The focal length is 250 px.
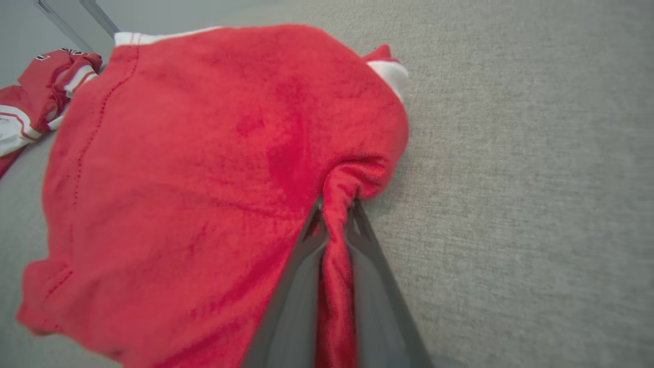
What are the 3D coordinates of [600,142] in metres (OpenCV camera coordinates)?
(0.112, -0.017, 0.098)

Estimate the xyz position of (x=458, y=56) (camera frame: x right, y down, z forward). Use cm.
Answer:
(7.9, -7.5, 14.7)

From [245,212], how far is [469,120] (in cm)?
11.1

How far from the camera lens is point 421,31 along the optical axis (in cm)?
17.3

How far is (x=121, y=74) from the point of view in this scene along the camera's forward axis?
0.124 metres

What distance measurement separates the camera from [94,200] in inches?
3.94

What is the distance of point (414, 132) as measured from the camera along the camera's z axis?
12.6cm

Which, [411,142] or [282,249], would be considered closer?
[282,249]

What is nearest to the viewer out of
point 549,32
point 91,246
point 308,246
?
point 308,246

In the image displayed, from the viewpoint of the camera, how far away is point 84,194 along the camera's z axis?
103 millimetres

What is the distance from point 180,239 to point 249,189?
31 mm

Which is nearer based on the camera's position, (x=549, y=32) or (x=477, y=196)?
(x=477, y=196)

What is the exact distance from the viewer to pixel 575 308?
0.075m

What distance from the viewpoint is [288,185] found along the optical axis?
100 millimetres

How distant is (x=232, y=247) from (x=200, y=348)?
0.034 m

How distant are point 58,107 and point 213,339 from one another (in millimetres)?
377

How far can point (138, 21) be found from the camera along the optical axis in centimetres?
78.5

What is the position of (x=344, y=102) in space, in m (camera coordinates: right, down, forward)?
(0.007, -0.030, 0.093)

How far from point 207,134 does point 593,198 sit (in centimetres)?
15.0

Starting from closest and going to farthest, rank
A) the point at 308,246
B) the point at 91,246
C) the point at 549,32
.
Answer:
the point at 308,246
the point at 91,246
the point at 549,32

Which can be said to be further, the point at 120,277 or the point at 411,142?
the point at 411,142

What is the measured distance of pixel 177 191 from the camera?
0.318ft

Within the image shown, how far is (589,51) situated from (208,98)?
0.193m
